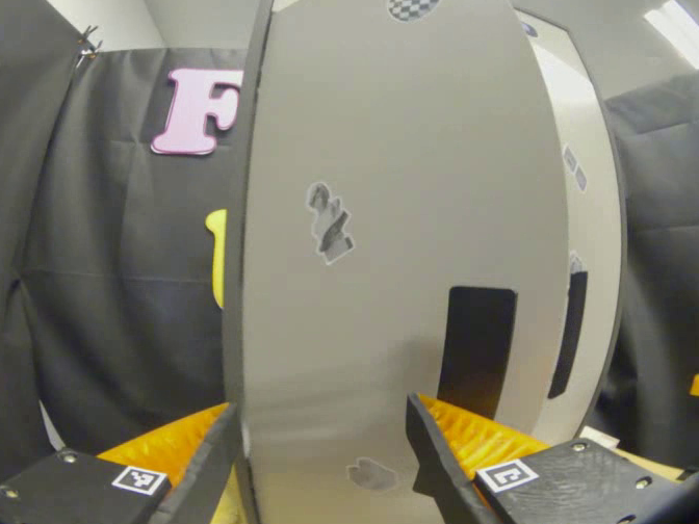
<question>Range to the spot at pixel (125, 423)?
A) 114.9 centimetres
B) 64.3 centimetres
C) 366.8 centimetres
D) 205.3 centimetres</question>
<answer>B</answer>
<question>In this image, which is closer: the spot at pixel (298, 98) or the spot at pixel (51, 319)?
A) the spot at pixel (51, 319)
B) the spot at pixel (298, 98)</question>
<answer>B</answer>
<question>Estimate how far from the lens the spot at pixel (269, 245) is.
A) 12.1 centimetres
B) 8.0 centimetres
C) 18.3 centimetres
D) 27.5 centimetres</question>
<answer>D</answer>
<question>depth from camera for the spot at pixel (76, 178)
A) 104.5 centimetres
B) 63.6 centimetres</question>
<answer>B</answer>
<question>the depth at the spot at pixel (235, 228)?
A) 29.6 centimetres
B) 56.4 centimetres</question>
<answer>A</answer>
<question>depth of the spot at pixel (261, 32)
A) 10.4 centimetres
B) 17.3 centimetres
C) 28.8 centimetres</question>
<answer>C</answer>
